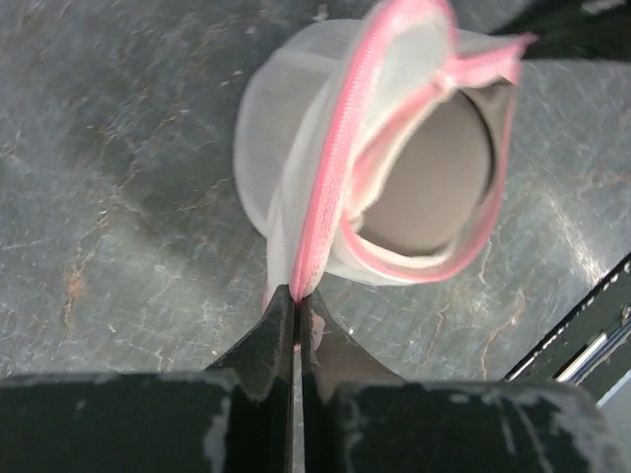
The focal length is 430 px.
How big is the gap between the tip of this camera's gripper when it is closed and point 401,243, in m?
0.122

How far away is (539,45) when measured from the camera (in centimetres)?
20.6

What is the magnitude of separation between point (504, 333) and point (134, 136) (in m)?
0.348

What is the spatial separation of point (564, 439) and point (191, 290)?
0.279 m

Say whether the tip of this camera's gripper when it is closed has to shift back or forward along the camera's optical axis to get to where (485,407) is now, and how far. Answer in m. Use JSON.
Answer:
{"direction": "back", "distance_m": 0.117}

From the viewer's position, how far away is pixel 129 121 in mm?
250

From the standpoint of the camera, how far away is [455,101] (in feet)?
0.785

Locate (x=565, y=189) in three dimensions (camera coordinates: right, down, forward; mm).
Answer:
(214, -40, 370)

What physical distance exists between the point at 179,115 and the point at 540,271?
33.0cm

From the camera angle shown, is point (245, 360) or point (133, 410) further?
point (245, 360)

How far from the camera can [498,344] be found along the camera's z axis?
39.5 centimetres

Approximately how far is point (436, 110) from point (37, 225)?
24.1 cm

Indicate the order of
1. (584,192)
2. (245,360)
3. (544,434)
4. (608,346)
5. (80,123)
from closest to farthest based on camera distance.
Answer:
(544,434) < (245,360) < (80,123) < (584,192) < (608,346)

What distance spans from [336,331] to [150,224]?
0.676 ft

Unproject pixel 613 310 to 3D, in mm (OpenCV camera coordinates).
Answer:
(298, 74, 431)

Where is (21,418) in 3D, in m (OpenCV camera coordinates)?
(-0.022, 0.014, 0.031)

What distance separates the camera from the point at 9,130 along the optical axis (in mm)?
231

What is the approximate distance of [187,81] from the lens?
0.834ft

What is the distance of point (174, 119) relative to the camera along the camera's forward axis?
0.844ft

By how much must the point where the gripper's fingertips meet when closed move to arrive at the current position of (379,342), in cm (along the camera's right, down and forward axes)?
(5.8, 6.8, 20.2)

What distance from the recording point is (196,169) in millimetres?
269

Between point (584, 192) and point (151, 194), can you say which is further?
point (584, 192)

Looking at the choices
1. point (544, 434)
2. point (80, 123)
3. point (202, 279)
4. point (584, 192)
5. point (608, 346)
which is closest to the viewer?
point (544, 434)

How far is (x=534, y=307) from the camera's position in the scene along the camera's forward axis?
0.397 meters

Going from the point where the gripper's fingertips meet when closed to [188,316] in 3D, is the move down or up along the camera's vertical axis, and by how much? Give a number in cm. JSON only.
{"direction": "down", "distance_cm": 3.7}

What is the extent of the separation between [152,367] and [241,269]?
0.093 m
